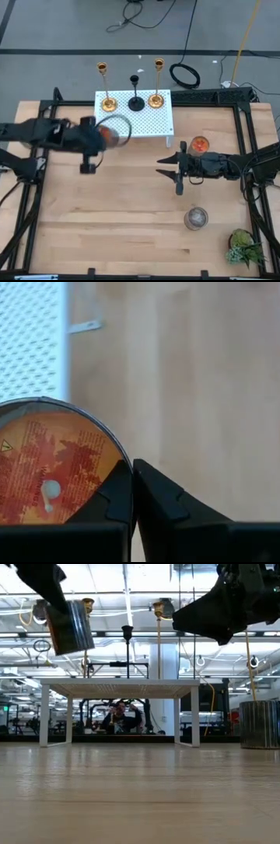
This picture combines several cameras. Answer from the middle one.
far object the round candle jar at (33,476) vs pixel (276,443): pixel (276,443)
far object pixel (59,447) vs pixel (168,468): pixel (168,468)
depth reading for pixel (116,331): 402 mm
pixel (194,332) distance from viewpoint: 375 mm
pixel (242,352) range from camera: 355 mm
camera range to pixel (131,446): 356 mm
